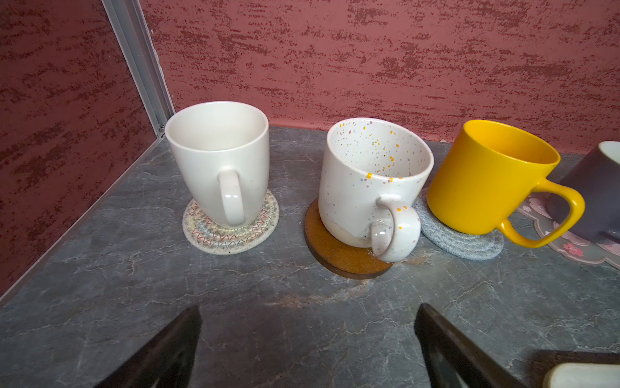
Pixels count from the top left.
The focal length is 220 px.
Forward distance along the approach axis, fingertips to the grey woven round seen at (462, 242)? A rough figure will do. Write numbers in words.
Thirteen centimetres.
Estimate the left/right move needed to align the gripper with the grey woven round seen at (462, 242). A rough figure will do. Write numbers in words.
Right eighteen centimetres.
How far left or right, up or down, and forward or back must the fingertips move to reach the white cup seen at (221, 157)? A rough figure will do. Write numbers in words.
Left six centimetres; up four centimetres; forward nine centimetres.
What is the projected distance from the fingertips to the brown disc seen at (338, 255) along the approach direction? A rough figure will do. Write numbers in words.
Ten centimetres.
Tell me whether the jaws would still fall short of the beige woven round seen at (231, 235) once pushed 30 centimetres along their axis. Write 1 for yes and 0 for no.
0
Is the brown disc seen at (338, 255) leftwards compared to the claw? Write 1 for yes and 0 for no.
0
